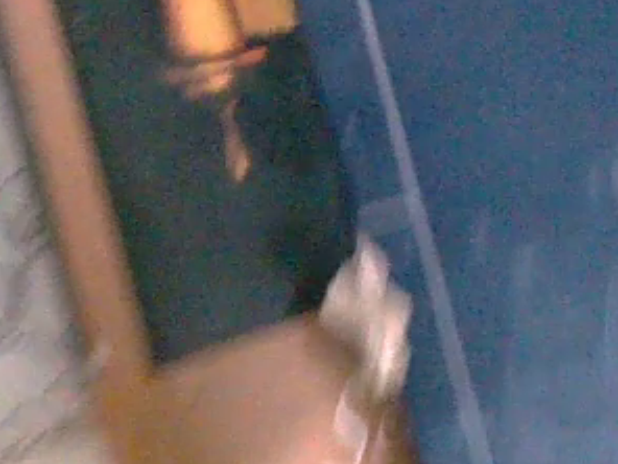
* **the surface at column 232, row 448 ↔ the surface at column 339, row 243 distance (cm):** 3.4
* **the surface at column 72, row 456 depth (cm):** 11.6
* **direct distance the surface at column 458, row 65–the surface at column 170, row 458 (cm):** 6.8
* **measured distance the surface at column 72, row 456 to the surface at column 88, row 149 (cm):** 4.3
